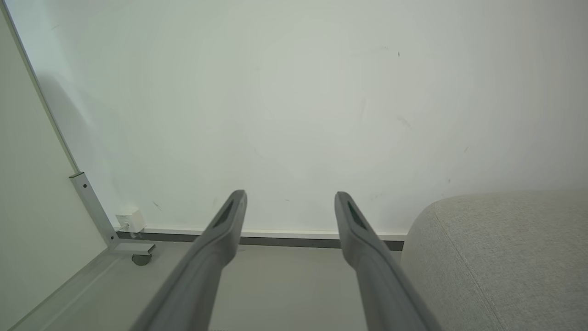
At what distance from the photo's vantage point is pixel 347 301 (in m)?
0.61

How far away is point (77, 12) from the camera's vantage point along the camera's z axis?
0.62m

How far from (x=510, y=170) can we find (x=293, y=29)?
2.195 ft

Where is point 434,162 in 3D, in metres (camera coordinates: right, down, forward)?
(0.390, -0.056, 0.604)

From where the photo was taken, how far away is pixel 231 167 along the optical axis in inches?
29.18

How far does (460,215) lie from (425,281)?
0.403 feet

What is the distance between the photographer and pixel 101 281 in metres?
0.79

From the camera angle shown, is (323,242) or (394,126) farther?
(323,242)

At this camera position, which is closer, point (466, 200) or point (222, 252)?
point (222, 252)

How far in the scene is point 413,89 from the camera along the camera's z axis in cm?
53.6

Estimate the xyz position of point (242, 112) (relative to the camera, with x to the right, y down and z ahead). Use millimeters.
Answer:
(-145, -206, 652)

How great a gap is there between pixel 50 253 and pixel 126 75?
59.2 cm

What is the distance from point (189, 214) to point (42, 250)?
425mm

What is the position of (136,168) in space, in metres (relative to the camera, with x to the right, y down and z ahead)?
(-0.580, -0.055, 0.828)

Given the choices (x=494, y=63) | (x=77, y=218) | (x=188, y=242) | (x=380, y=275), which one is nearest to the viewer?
(x=380, y=275)

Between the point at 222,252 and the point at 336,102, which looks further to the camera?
the point at 336,102

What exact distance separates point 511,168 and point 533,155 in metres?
0.06

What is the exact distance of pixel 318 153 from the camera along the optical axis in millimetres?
660

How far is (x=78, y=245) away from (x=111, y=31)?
0.69 meters

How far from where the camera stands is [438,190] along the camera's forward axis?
25.01 inches

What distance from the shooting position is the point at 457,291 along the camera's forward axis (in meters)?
0.28

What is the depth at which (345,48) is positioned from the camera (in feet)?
1.74

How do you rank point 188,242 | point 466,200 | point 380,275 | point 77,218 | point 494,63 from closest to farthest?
point 380,275 < point 466,200 < point 494,63 < point 77,218 < point 188,242
